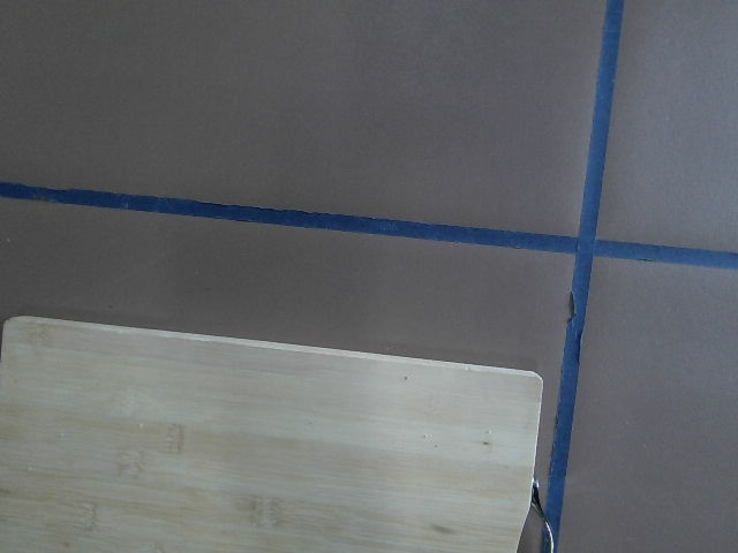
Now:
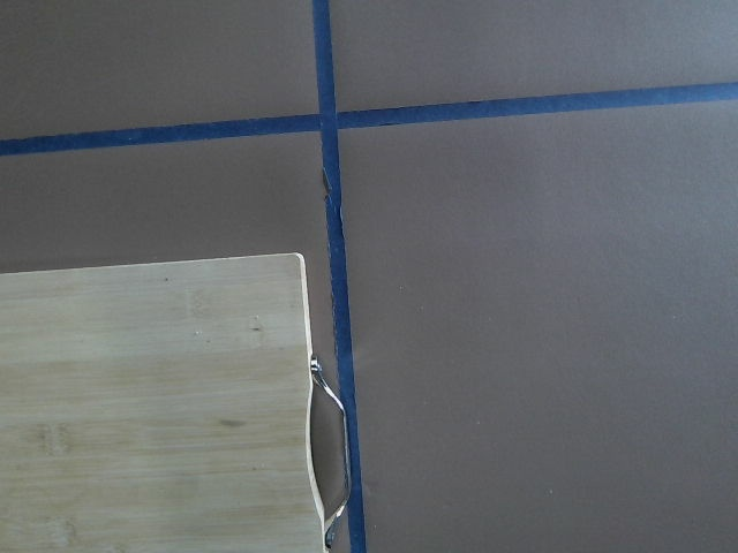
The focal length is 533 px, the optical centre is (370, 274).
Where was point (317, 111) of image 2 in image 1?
[576, 234]
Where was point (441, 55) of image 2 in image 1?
[711, 202]
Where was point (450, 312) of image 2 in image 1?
[671, 455]
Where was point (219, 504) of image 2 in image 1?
out of view
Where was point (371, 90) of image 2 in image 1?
[635, 223]
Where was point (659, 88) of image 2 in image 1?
out of view
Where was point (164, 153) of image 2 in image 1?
[416, 249]
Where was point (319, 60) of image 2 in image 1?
[588, 185]
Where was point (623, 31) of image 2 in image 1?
out of view
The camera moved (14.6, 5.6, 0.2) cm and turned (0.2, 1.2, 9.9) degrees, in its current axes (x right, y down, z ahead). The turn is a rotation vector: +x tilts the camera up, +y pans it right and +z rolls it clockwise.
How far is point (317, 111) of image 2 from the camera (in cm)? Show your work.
Match in image 1: (576, 234)
Lens distortion: small
With the camera's turn undone = (576, 234) rotated by (-0.2, -1.2, -9.9) degrees = (554, 203)
Shift in x = 554 - 317 = 237 px
Pixels from centre = 554 - 370 = 184 px
Depth = (focal length * move right - pixels from centre * move ahead) / shift = (533 * 14.6 - 184 * 0.2) / 237 = (7781.8 - 36.8) / 237 = 7745 / 237 = 32.7 cm
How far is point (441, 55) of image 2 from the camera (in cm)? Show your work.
Match in image 1: (711, 202)
Lens distortion: small
With the camera's turn undone = (711, 202) rotated by (-0.2, -1.2, -9.9) degrees = (678, 149)
Shift in x = 678 - 441 = 237 px
Pixels from centre = 678 - 370 = 308 px
Depth = (focal length * move right - pixels from centre * move ahead) / shift = (533 * 14.6 - 308 * 0.2) / 237 = (7781.8 - 61.6) / 237 = 7720.2 / 237 = 32.6 cm
